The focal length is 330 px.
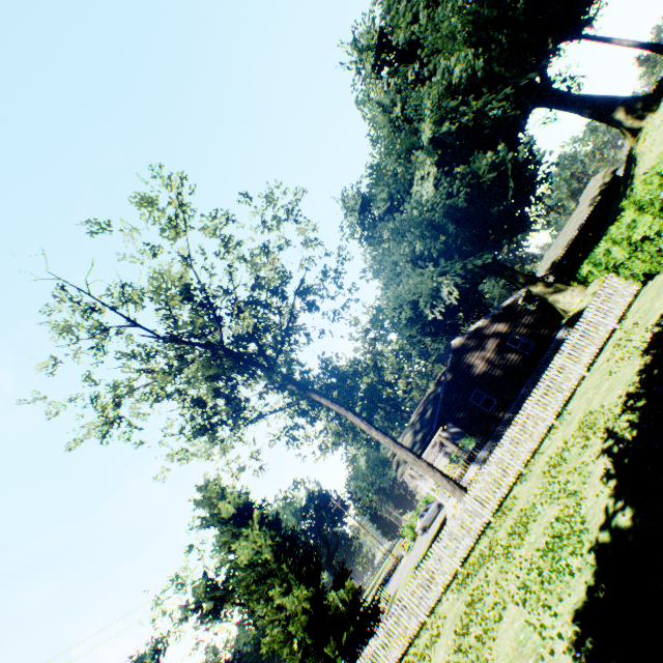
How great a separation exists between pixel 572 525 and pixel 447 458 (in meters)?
56.1

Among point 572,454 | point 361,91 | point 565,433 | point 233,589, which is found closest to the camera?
point 572,454

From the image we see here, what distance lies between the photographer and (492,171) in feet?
85.4

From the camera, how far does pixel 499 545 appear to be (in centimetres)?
1128

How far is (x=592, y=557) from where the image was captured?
6.24 metres

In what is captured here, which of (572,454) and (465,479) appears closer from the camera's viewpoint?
(572,454)

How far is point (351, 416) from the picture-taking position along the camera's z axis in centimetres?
1866

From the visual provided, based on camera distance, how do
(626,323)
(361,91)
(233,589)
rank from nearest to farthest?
(626,323), (361,91), (233,589)

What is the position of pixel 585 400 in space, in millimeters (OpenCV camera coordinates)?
(9554, 2588, 12453)

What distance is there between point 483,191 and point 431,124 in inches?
286

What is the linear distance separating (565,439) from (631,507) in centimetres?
637

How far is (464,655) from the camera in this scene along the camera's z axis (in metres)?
8.66

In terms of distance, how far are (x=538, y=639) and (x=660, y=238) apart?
1359 centimetres

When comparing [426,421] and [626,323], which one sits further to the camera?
[426,421]

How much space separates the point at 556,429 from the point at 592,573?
346 inches

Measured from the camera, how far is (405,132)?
30.0 metres

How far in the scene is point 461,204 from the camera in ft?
85.3

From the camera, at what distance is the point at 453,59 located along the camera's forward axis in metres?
30.2

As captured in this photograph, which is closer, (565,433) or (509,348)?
(565,433)

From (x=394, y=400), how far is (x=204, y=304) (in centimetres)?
3273

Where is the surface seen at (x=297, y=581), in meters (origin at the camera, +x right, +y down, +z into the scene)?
(-2.13, 15.81, 20.95)

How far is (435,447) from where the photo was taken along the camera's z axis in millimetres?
60594

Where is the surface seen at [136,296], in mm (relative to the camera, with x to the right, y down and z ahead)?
(-9802, -1742, 16641)
